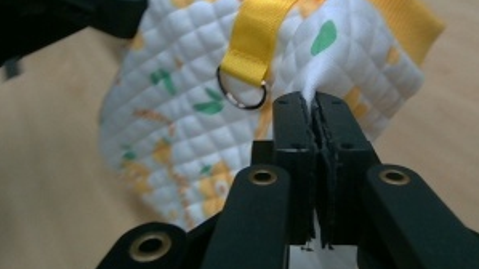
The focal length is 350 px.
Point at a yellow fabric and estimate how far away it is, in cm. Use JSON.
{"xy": [266, 5], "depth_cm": 13.4}
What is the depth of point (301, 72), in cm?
12.0
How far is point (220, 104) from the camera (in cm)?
16.2
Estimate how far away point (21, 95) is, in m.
0.400
